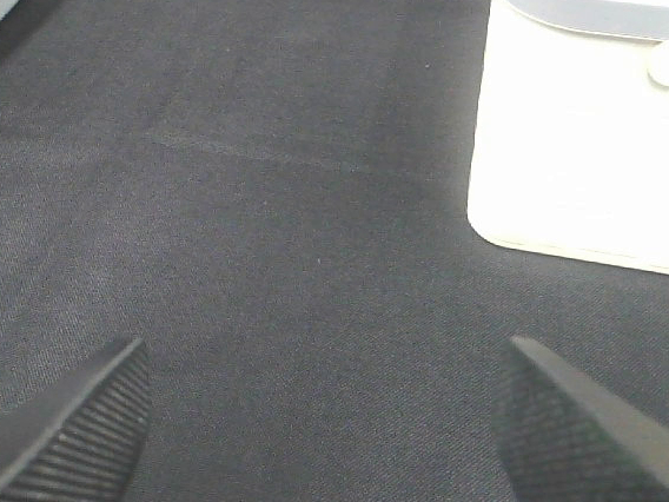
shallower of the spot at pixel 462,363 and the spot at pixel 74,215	The spot at pixel 462,363.
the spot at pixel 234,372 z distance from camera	38.7 cm.
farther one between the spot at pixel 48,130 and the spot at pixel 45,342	The spot at pixel 48,130.
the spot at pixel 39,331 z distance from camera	40.7 cm.
